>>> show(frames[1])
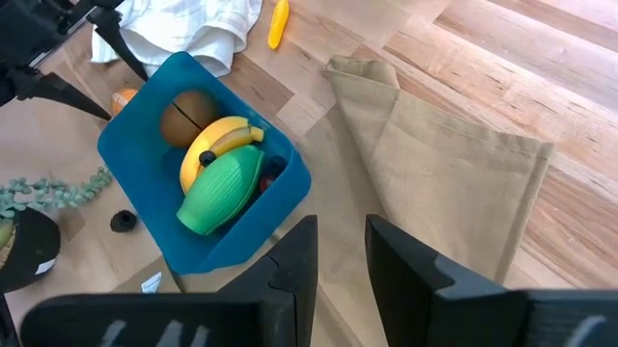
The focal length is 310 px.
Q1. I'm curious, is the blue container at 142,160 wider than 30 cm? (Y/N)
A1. N

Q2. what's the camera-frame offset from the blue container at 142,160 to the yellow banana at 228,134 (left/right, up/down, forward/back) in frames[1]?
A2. 9.9 cm to the right, 2.3 cm up and 3.1 cm back

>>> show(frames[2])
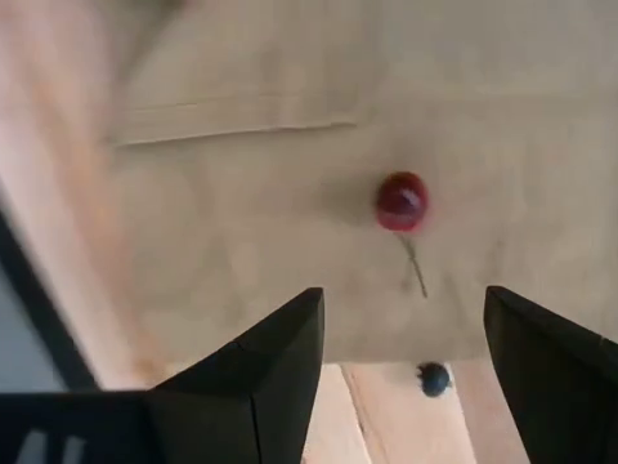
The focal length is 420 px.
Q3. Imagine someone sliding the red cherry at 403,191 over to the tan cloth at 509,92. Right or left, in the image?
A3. Right

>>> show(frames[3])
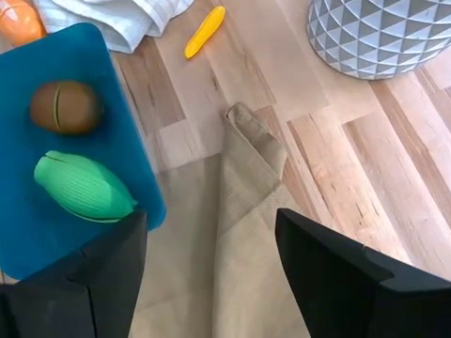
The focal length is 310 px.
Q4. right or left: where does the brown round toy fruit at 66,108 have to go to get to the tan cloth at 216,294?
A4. Right

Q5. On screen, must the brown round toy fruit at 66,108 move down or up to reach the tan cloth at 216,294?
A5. Down

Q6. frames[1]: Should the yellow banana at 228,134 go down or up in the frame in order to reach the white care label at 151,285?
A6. Down

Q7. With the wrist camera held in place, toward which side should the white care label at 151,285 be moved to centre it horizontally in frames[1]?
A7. Right

